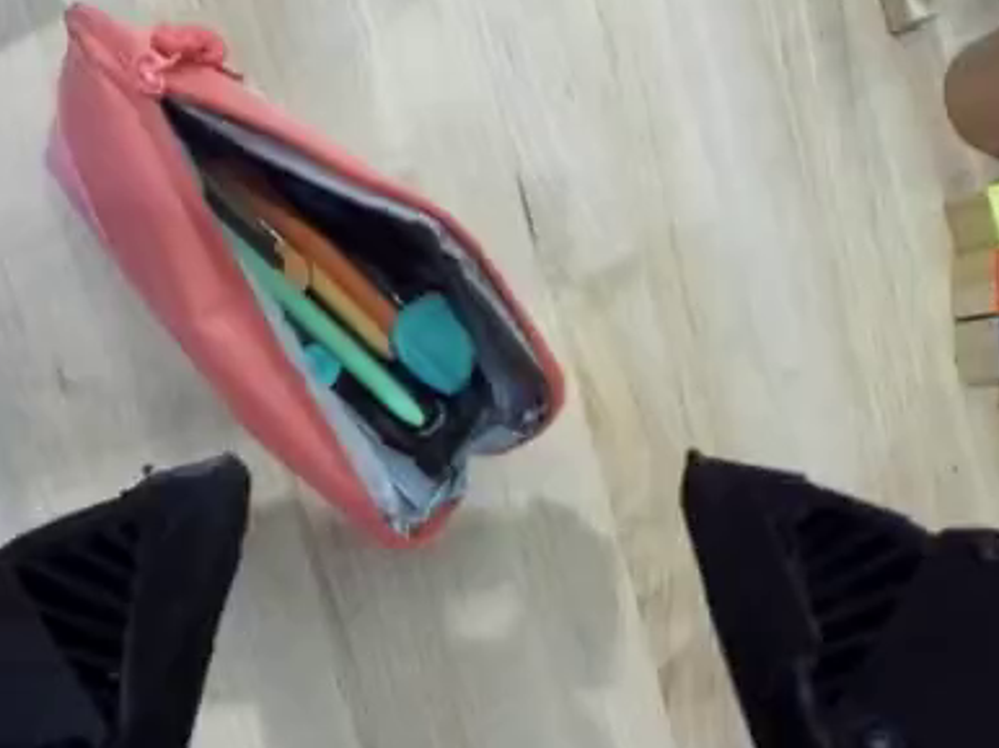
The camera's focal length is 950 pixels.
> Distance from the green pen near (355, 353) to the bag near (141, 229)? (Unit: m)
Around 0.092 m
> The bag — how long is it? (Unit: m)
Around 0.209 m
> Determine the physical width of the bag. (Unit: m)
Around 0.091 m
